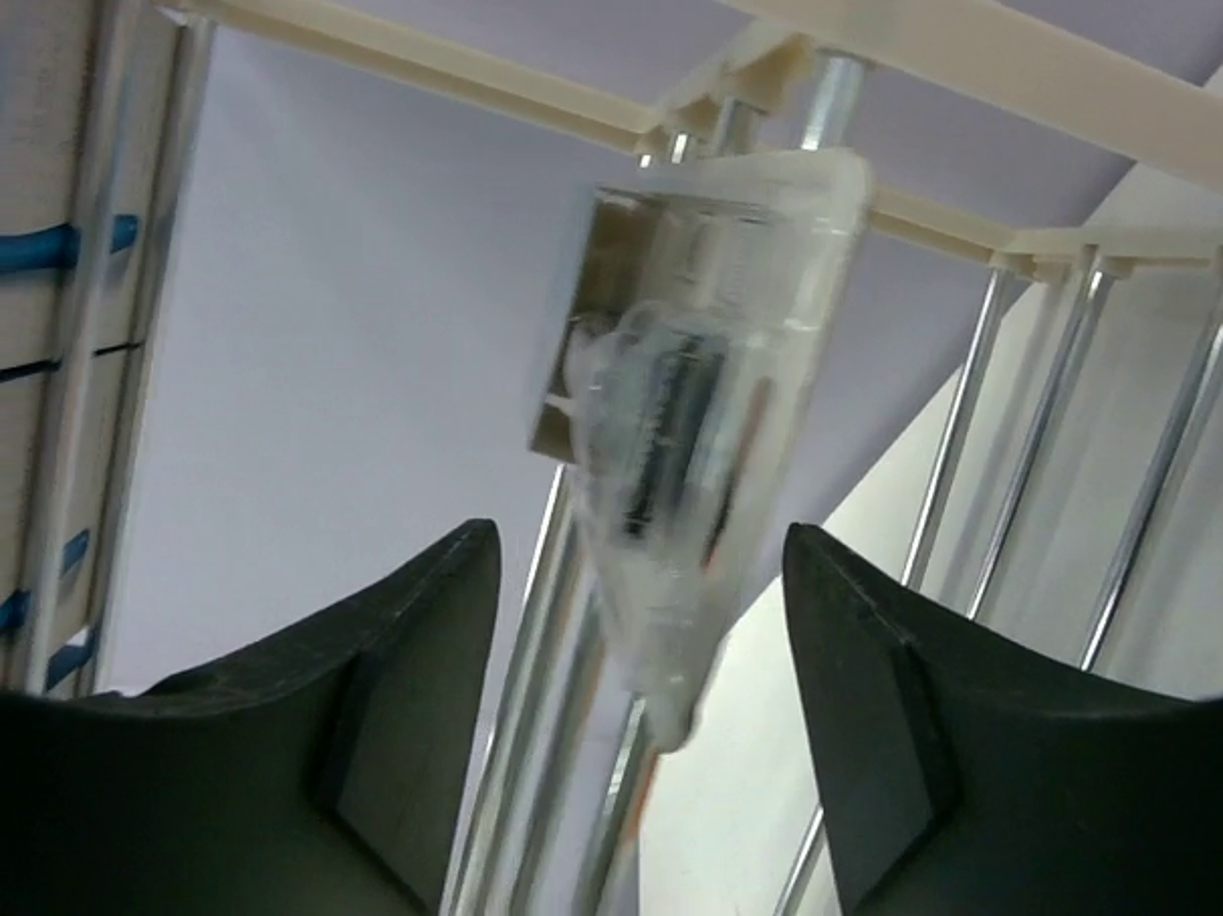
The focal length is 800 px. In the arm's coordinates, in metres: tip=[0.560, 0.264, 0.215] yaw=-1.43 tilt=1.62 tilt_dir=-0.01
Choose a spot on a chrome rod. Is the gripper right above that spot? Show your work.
Chrome rod: pixel (1195, 402)
Spot straight below the gripper: (680, 540)
Error right in the picture ≈ 0.007 m
Error up in the picture ≈ 0.104 m
Picture right, in the arm's axes = (cos(yaw), sin(yaw)) = (cos(-1.43), sin(-1.43)) = (0.140, -0.990)
Picture up, in the arm's axes = (-sin(yaw), cos(yaw)) = (0.990, 0.140)
Move = error right × picture right + error up × picture up = 0.007 × (0.140, -0.990) + 0.104 × (0.990, 0.140) = (0.104, 0.008) m
Goal = tip + move = (0.560, 0.264) + (0.104, 0.008) = (0.664, 0.272) m
Length of the move = √(0.104² + 0.008²) = 0.104 m
Lined up (within 0.02 m)? 0.104 ≥ 0.02, so no
